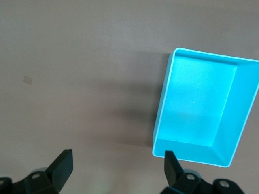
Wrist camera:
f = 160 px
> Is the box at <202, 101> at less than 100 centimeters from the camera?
Yep
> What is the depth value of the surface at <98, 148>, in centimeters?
58.7 centimeters
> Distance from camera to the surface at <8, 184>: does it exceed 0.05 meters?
Yep
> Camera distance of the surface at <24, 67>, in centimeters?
52.4 centimeters
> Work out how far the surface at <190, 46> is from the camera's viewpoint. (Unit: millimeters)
483 millimeters
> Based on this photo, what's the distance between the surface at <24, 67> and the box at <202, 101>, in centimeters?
61.1 centimeters
